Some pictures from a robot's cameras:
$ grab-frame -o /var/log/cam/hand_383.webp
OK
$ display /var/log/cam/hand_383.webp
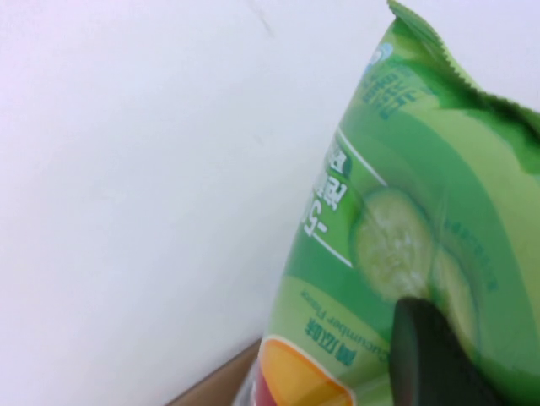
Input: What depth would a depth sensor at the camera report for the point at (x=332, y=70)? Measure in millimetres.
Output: 305
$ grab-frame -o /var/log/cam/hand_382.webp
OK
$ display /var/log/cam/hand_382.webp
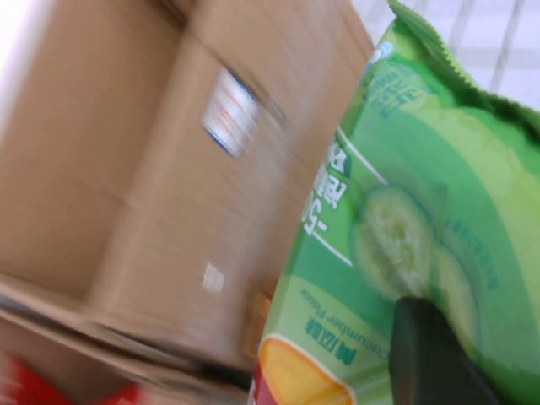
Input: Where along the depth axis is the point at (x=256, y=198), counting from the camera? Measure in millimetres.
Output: 325
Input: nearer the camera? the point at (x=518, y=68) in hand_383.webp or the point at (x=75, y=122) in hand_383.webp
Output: point at (x=75, y=122) in hand_383.webp
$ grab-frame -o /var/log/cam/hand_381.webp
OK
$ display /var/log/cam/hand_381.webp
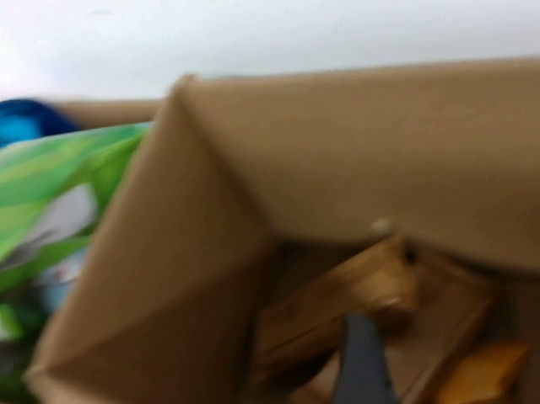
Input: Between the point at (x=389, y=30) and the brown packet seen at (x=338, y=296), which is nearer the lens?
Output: point at (x=389, y=30)
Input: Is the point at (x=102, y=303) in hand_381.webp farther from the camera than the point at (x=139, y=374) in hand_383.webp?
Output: no
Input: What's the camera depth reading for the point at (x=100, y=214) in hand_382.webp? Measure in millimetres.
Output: 432
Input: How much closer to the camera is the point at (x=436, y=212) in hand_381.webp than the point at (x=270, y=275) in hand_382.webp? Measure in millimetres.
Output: 67
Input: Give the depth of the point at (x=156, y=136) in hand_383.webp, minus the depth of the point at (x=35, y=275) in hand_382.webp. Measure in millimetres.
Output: -101
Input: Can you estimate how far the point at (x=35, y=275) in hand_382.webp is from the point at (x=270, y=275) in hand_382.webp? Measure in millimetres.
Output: 182
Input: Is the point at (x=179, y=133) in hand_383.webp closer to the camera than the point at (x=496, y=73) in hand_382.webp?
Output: yes
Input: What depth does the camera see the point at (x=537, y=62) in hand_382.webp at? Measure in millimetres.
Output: 371
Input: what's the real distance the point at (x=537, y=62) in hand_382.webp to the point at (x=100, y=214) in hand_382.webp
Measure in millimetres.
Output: 359
